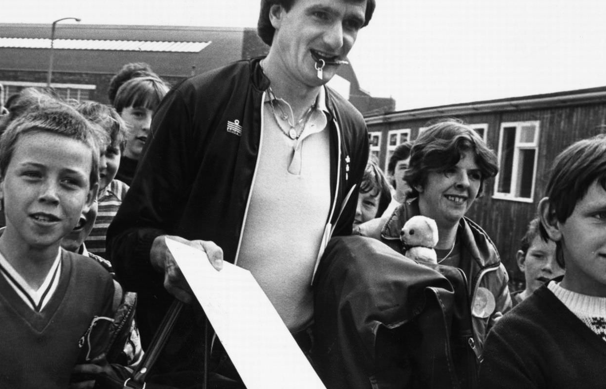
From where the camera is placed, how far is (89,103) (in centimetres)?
314

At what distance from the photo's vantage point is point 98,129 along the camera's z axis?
243 centimetres

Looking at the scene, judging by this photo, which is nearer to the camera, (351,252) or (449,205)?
(351,252)

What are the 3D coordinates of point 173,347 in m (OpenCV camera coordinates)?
(-0.33, 0.39, 1.84)

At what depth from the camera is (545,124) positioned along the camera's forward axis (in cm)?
1445

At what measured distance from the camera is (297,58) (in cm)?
212

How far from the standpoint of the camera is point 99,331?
6.70 feet

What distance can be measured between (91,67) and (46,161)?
23081 millimetres

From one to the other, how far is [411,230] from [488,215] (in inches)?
541

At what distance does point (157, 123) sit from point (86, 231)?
0.89 m

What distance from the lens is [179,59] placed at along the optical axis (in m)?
22.7

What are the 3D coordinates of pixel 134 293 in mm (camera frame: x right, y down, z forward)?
(-552, 325, 2360)

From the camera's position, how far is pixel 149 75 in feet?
15.0

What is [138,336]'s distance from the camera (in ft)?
8.03

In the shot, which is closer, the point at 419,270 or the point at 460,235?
the point at 419,270

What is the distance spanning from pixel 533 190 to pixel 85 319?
13801mm

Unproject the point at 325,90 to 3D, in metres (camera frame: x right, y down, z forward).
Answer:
(0.07, -0.33, 2.33)

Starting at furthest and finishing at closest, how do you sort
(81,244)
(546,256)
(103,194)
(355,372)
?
1. (546,256)
2. (103,194)
3. (81,244)
4. (355,372)

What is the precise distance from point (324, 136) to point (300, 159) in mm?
143

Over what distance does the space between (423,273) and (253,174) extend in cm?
55

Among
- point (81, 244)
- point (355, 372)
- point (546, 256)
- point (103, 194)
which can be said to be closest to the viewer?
point (355, 372)

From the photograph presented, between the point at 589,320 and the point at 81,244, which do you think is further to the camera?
the point at 81,244

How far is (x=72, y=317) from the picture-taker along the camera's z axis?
1.97m
